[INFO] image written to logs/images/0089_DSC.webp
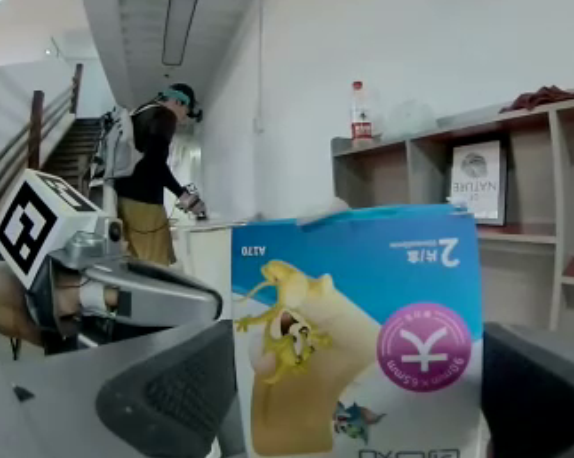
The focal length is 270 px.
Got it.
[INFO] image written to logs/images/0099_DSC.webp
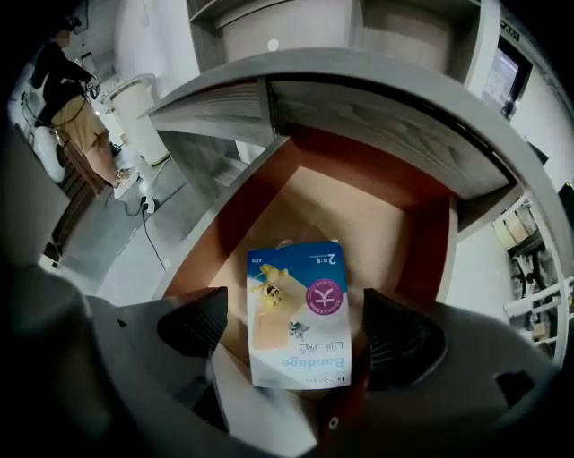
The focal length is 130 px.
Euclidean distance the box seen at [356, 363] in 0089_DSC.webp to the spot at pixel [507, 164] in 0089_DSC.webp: 58.4 centimeters
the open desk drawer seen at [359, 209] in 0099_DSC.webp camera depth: 15.0 centimeters
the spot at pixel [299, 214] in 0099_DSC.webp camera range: 15.4 centimeters
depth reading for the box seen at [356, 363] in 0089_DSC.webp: 8.9 centimeters
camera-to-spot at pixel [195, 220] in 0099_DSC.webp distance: 78.5 centimeters
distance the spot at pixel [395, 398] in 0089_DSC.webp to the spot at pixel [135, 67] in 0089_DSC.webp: 417.6 centimeters
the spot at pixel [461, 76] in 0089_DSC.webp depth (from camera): 49.6 centimeters
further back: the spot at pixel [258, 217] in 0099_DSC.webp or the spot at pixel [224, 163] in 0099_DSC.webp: the spot at pixel [224, 163] in 0099_DSC.webp
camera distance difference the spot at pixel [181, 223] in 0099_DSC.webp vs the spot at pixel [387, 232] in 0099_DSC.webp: 56.8 centimeters
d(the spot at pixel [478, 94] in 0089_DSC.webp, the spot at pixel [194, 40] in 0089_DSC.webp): 315.3 centimeters
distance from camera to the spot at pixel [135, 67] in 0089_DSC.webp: 303.7 centimeters
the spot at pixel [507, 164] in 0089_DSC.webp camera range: 43.1 centimeters
